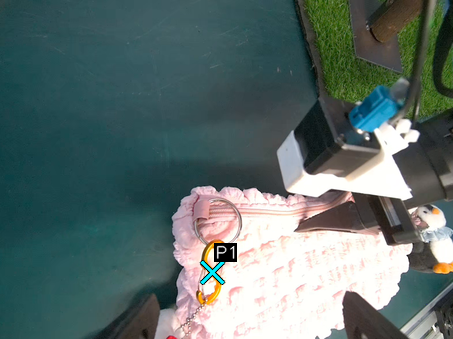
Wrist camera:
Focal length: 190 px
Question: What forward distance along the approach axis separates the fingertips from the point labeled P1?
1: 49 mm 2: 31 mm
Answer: 1

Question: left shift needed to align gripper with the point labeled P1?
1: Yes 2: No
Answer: 1

